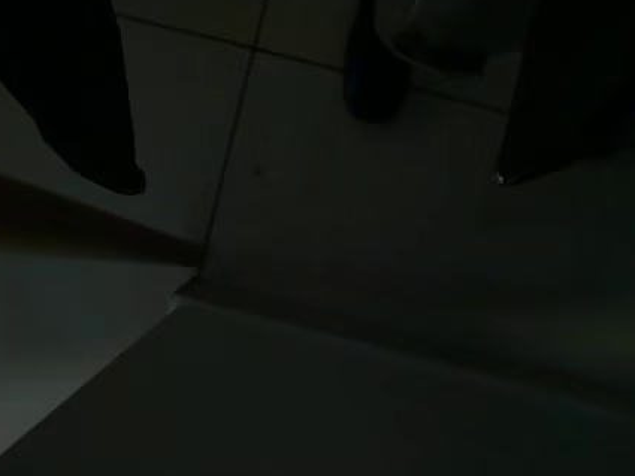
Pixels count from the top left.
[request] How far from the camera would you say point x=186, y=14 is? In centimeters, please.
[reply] 61.0cm
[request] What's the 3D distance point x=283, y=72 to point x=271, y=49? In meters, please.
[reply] 0.026m
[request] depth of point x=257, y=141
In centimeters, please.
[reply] 62.9cm
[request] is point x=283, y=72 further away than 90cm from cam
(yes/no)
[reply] No
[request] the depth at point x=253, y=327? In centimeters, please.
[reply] 53.6cm
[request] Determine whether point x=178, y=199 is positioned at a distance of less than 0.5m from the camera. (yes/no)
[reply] No
